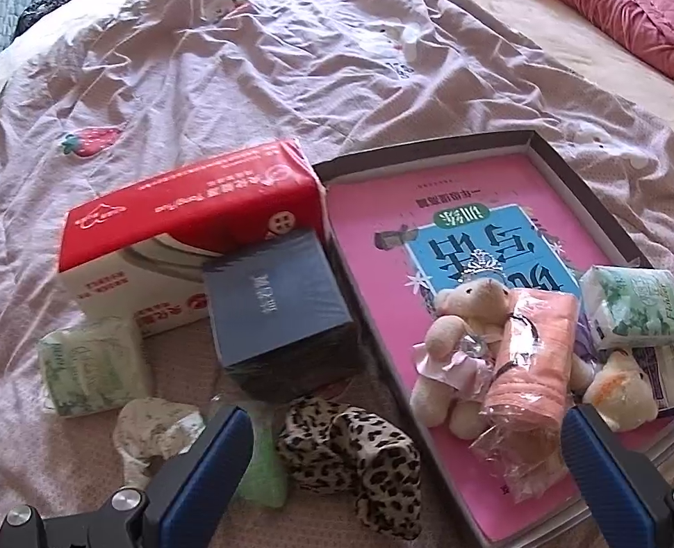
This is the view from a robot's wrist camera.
the spot at pixel (377, 315) z distance from camera - 29 centimetres.
true distance the spot at pixel (377, 315) to the spot at pixel (139, 99) - 42 centimetres.
lens-to-spot at pixel (277, 535) distance - 21 centimetres.
the spot at pixel (625, 4) z distance from camera - 61 centimetres.
estimated 3D distance, the spot at pixel (112, 145) to the spot at pixel (147, 442) - 35 centimetres.
depth margin the spot at pixel (112, 145) over the spot at pixel (147, 442) - 20 centimetres.
distance from camera to the spot at pixel (393, 533) - 19 centimetres.
